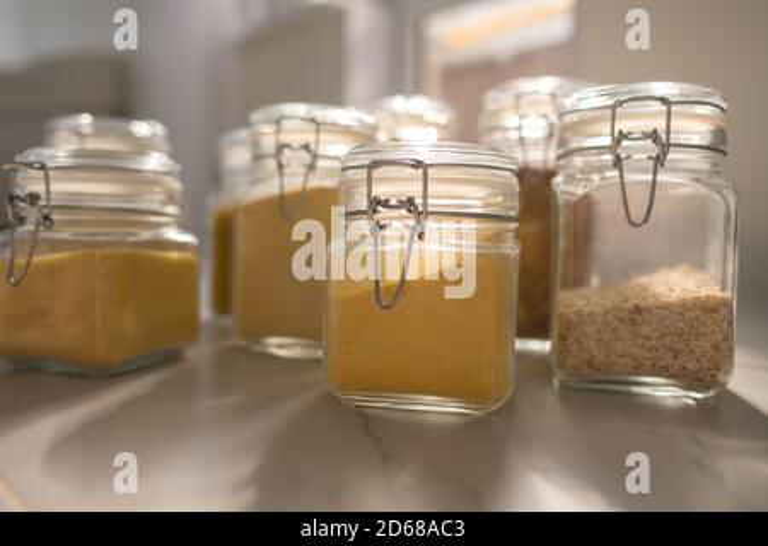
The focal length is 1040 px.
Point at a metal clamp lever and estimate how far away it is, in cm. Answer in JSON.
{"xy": [381, 226], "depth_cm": 49.8}
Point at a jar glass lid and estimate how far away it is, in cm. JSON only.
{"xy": [99, 180], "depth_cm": 56.3}
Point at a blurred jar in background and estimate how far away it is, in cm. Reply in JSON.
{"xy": [535, 152], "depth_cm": 63.8}
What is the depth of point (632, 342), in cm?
52.0
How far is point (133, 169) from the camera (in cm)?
57.2
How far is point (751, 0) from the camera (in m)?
0.678
